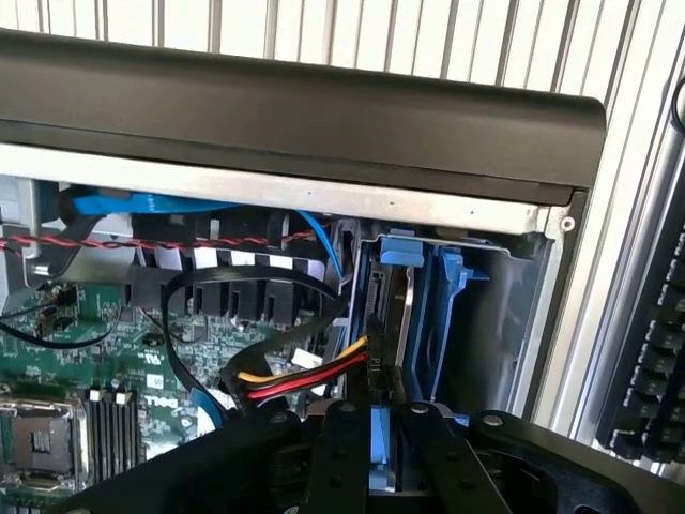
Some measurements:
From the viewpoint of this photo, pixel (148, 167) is 14.5 cm away.
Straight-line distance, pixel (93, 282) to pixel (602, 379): 42.0 cm.
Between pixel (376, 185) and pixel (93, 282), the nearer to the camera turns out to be pixel (376, 185).
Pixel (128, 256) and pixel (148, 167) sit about 20.3 cm from each other.
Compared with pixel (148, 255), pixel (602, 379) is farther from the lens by 12.0 cm.
